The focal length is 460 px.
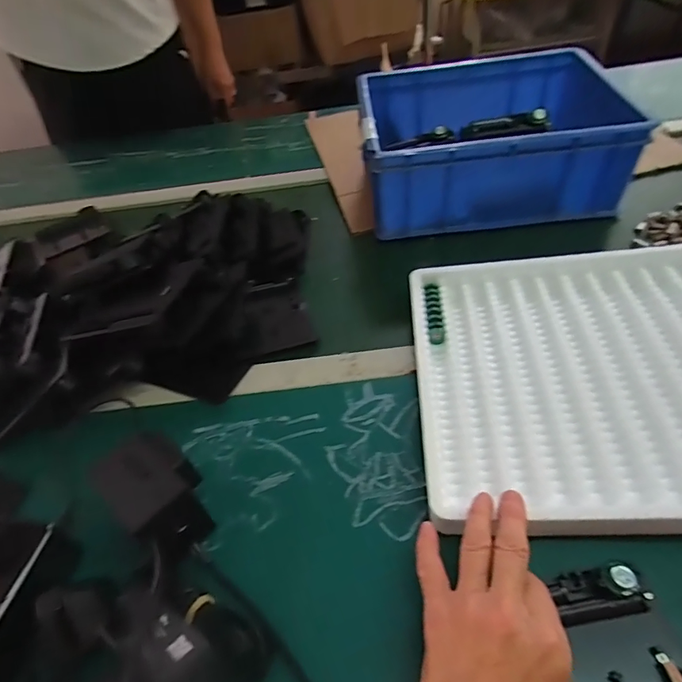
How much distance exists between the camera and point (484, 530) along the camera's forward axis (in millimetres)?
293

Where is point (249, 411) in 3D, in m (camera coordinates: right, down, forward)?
(-0.090, 0.069, 0.450)

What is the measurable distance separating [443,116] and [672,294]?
1.555ft

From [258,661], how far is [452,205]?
52.9 centimetres

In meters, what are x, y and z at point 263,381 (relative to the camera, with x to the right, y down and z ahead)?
(-0.080, 0.042, 0.473)

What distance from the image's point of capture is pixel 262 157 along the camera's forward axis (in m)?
0.890

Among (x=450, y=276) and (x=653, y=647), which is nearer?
(x=653, y=647)

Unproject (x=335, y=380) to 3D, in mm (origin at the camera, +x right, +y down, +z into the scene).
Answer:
(-6, 40, 464)

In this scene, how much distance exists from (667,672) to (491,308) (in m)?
0.311

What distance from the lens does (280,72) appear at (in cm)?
194.1

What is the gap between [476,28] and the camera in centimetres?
200.3

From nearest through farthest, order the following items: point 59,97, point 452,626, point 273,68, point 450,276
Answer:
point 452,626 < point 450,276 < point 59,97 < point 273,68

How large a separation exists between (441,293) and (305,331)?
159 mm

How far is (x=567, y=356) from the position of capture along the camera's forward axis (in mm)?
419

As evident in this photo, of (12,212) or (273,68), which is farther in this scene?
(273,68)

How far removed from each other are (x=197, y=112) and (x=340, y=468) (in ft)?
3.472

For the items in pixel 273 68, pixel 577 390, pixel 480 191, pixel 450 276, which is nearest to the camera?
pixel 577 390

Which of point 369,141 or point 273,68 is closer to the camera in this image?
point 369,141

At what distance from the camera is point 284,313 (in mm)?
550

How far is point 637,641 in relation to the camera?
0.939 feet

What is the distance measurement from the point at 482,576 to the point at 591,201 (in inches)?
20.73

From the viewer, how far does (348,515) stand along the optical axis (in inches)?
14.40

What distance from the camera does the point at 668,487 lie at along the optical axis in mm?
329
